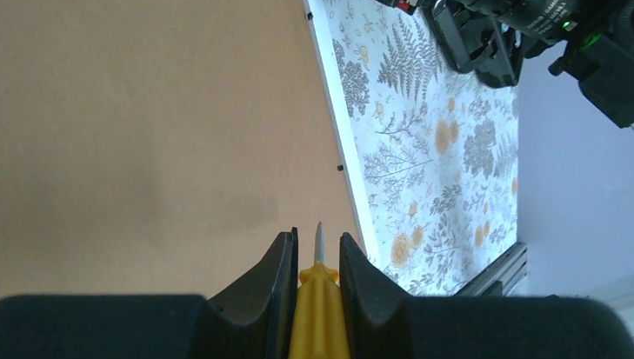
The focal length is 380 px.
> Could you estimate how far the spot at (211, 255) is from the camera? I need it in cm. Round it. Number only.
22
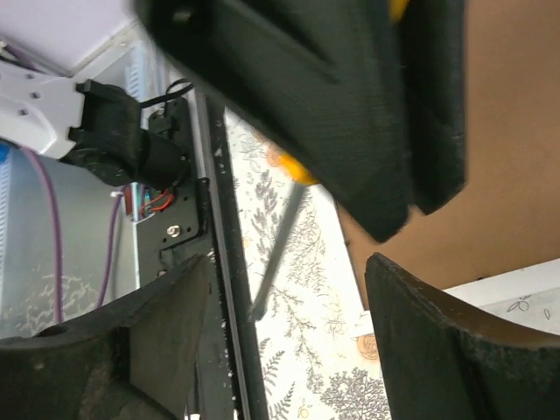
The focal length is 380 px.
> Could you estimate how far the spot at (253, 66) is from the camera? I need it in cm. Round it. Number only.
9
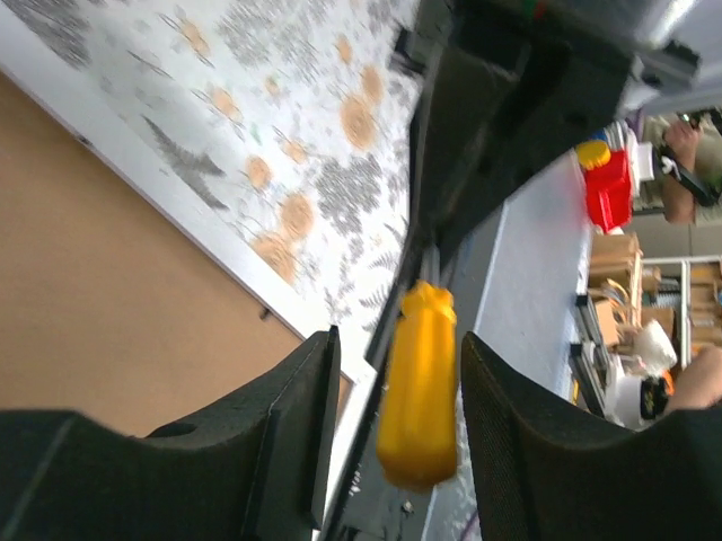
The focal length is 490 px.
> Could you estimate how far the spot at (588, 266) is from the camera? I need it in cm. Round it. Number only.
102
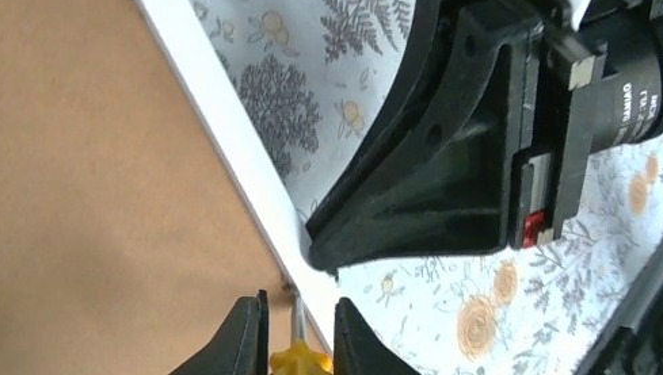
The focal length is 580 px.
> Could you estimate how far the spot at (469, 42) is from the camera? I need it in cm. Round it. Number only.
18
